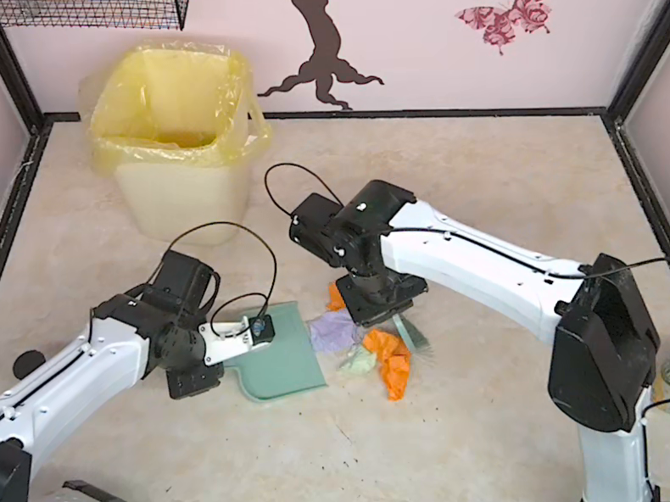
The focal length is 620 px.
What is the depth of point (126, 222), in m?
1.046
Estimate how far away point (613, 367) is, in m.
0.496
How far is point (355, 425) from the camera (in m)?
0.859
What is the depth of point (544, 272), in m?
0.525
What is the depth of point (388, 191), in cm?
63.6
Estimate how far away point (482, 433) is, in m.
0.855
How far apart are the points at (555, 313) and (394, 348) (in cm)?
40.4
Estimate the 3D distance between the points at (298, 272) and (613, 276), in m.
0.580
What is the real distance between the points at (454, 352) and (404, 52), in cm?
56.7
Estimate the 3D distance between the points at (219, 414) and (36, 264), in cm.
40.6
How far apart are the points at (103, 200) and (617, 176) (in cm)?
94.1
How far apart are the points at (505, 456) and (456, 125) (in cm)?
61.7
